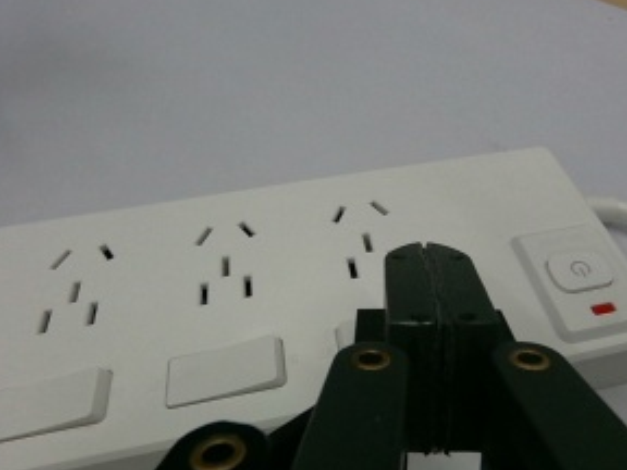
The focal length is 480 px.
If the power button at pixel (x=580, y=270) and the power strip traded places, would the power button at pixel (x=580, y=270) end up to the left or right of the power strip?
left
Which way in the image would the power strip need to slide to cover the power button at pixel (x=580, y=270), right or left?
right
